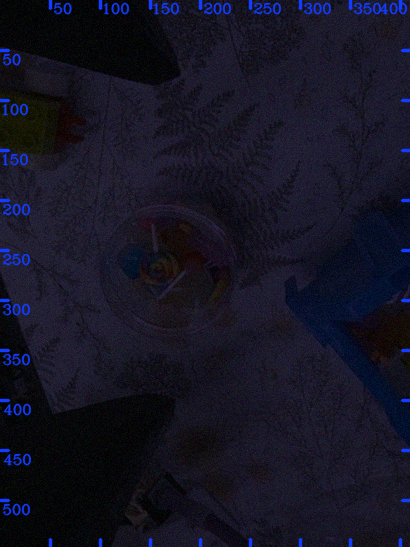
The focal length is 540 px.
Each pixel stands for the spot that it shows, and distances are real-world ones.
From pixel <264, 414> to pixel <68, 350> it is 0.159 m.
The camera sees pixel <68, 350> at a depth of 0.424 m.
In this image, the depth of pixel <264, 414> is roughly 0.423 m.
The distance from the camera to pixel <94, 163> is 0.370 m.
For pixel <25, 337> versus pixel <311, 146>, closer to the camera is pixel <311, 146>.
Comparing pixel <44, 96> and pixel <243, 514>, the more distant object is pixel <243, 514>.
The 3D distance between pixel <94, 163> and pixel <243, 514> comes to 0.309 m.
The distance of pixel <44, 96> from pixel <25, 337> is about 0.186 m.
